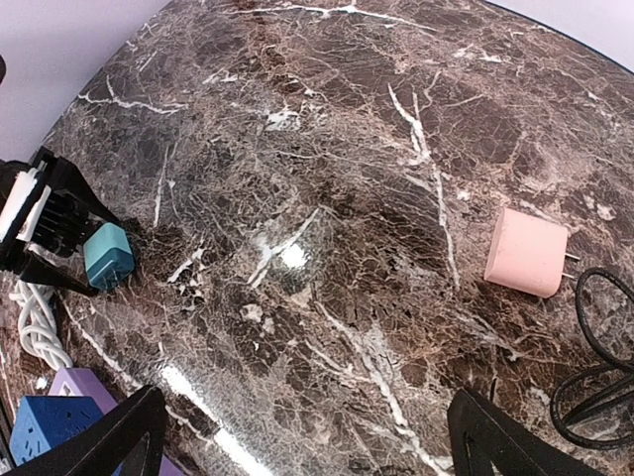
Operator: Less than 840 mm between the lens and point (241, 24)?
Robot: Yes.
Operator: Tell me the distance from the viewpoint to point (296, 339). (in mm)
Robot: 209
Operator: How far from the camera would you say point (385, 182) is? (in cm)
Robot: 22.7
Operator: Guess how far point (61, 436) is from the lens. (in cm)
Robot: 14.2
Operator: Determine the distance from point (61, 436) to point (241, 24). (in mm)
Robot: 436
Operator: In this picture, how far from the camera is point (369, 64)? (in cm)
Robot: 26.9
